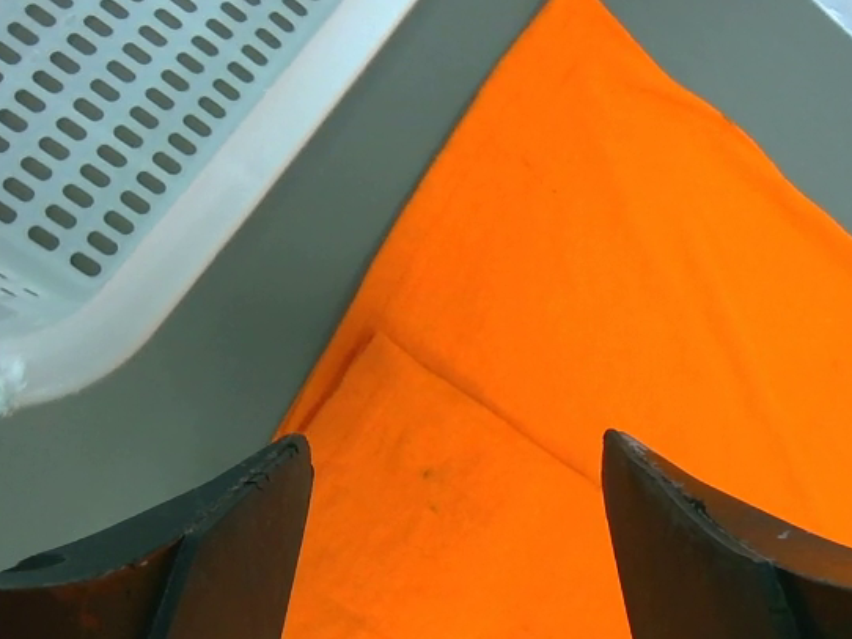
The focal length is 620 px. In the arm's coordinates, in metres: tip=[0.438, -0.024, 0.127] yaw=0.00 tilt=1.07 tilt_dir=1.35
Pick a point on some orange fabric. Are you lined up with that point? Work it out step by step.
Orange fabric: pixel (601, 262)
Where the gripper would land if lowered straight down: (364, 455)
Offset right in the image: about 0.112 m
Offset up in the image: about 0.091 m
Image right, in the arm's axes = (cos(yaw), sin(yaw)) = (cos(0.00), sin(0.00)) = (1.000, 0.000)
Image up, in the arm's axes = (-sin(yaw), cos(yaw)) = (0.000, 1.000)
Move = offset right * image right + offset up * image up = 0.112 * (1.000, 0.000) + 0.091 * (0.000, 1.000) = (0.112, 0.091) m
New position = tip + move = (0.438, -0.024) + (0.112, 0.091) = (0.550, 0.067) m
Length of the move = sqrt(0.112^2 + 0.091^2) = 0.144 m
Lined up (within 0.02 m)? 0.144 >= 0.02, so no
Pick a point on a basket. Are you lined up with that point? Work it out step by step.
Basket: pixel (118, 125)
Where the gripper would land if lowered straight down: (364, 455)
Offset right in the image: about -0.095 m
Offset up in the image: about 0.121 m
Image right, in the arm's axes = (cos(yaw), sin(yaw)) = (cos(0.00), sin(0.00)) = (1.000, 0.000)
Image up, in the arm's axes = (-sin(yaw), cos(yaw)) = (0.000, 1.000)
Move = offset right * image right + offset up * image up = -0.095 * (1.000, 0.000) + 0.121 * (0.000, 1.000) = (-0.095, 0.121) m
New position = tip + move = (0.438, -0.024) + (-0.095, 0.121) = (0.343, 0.097) m
Length of the move = sqrt((-0.095)^2 + 0.121^2) = 0.154 m
Lined up (within 0.02 m)? 0.154 >= 0.02, so no
